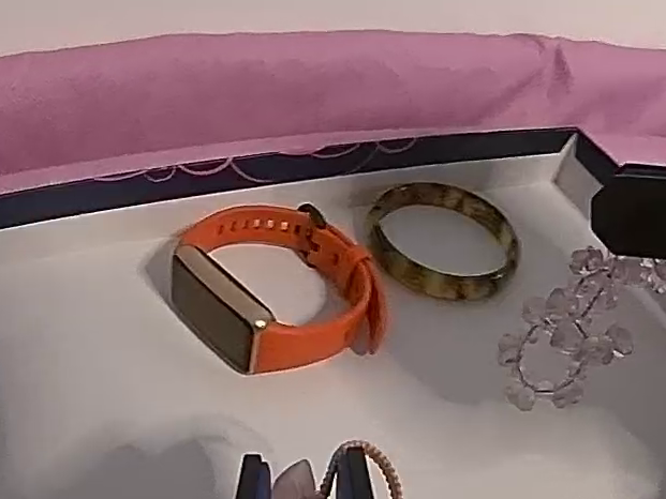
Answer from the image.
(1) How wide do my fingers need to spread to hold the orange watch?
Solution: Close to 6.7 cm.
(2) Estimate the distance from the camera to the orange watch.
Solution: 19.5 cm or so.
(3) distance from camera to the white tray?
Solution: Depth: 18.1 cm.
